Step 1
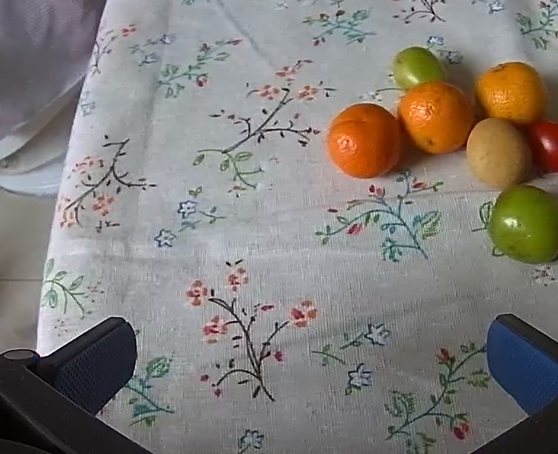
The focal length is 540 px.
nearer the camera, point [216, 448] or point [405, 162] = point [216, 448]
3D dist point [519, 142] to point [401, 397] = 112 mm
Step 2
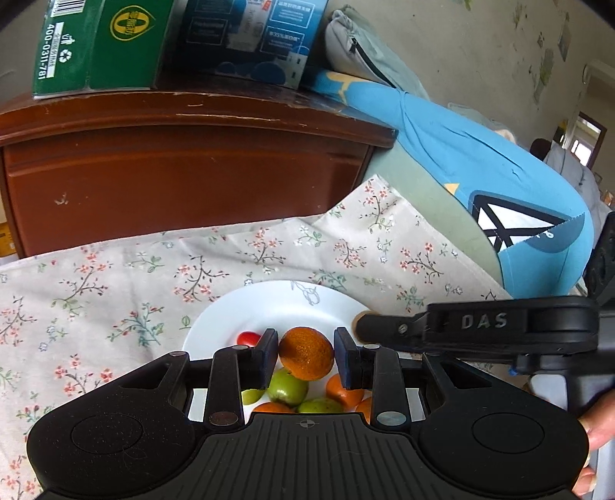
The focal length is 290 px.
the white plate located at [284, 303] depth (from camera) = 270 mm
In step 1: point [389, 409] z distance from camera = 186 mm
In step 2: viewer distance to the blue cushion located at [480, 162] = 267 mm
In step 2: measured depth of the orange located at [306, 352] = 145 mm
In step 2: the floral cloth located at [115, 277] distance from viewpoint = 229 mm
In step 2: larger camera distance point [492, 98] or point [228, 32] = point [492, 98]
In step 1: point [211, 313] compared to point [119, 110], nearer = point [211, 313]
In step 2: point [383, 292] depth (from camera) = 335 mm
